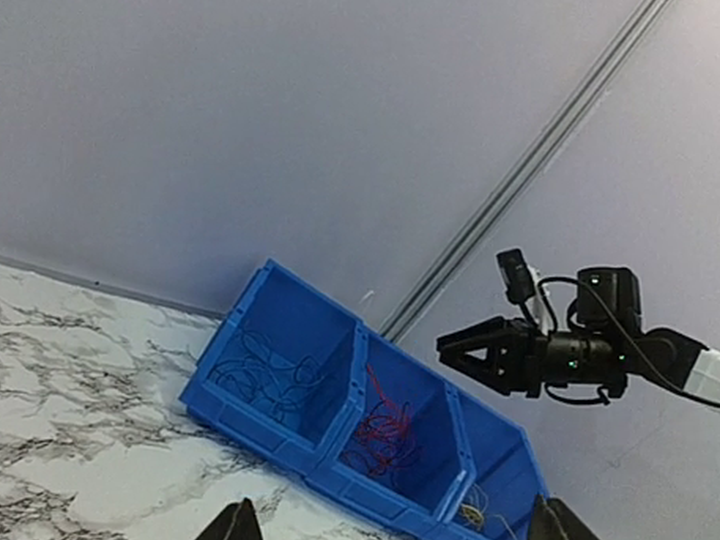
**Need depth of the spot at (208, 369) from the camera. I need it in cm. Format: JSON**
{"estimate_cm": 49.1}

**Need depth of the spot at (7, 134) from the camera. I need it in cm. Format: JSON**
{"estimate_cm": 44.3}

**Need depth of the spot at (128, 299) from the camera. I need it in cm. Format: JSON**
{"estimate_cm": 60.9}

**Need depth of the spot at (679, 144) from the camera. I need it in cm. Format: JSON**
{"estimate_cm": 72.7}

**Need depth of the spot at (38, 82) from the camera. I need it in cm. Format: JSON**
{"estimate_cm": 43.1}

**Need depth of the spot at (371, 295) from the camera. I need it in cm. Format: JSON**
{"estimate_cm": 90.8}

